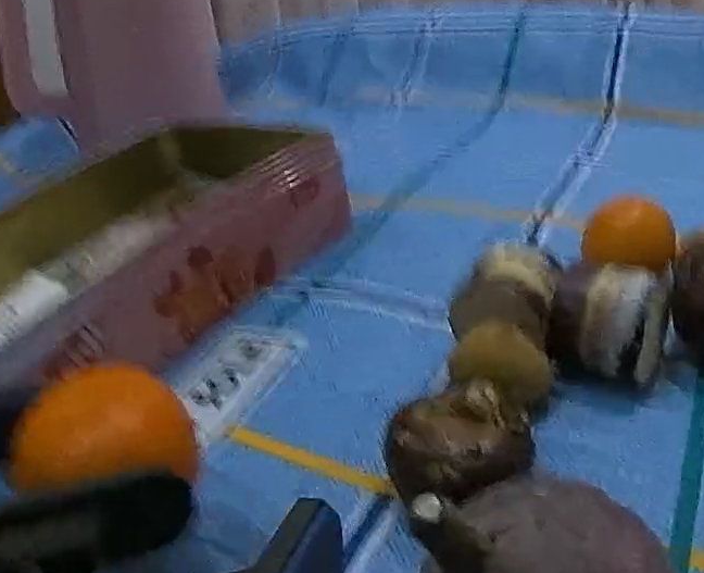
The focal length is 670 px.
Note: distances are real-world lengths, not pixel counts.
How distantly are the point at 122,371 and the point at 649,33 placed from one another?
1.337 ft

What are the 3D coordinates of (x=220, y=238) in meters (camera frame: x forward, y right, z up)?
(0.263, -0.053, 0.019)

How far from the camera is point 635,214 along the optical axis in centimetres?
22.7

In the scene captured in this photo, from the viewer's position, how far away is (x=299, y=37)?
0.579 meters

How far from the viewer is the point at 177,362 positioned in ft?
0.818

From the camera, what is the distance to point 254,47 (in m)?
0.614

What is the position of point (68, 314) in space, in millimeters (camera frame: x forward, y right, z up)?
(216, -99, -8)

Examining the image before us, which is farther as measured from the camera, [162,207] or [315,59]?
[315,59]

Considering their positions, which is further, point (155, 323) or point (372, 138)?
point (372, 138)

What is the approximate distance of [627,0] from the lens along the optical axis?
140.6 centimetres

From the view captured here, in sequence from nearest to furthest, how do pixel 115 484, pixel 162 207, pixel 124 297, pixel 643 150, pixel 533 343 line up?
pixel 115 484, pixel 533 343, pixel 124 297, pixel 643 150, pixel 162 207

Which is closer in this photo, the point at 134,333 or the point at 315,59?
the point at 134,333

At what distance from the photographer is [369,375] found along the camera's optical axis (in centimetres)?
21.9

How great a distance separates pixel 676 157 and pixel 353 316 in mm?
211

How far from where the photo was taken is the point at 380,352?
0.749 ft

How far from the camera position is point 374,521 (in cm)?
16.5

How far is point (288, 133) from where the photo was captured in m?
0.326

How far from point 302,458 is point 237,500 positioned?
2.3 cm

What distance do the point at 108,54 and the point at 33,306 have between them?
273 millimetres

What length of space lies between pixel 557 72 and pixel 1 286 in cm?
37.7

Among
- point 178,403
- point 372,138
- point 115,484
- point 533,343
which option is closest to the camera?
point 115,484

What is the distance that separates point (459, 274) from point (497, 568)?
0.174m

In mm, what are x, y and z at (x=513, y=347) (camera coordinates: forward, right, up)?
(185, 46, -17)
